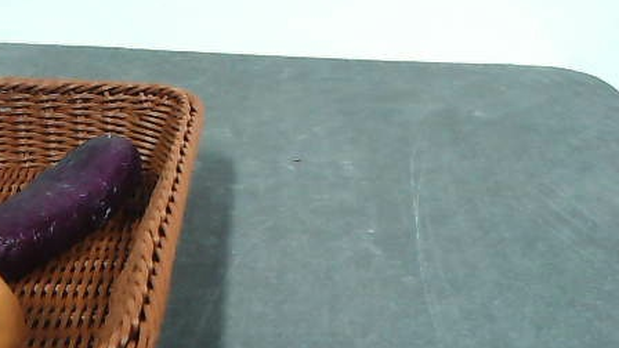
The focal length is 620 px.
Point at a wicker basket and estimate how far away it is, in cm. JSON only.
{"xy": [96, 303], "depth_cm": 31.8}
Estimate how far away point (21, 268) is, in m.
0.305
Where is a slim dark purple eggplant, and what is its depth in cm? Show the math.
Position in the image: (80, 192)
Opposite edges: (29, 183), (71, 245)
Span in pixels = √((71 − 29)² + (245 − 183)²) = 75 px
True span ≈ 4.0 cm
Distance = focal length × true span / span in pixels = 620 × 4.0 / 75 = 33.1 cm
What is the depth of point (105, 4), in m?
0.660
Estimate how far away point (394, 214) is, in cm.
43.1
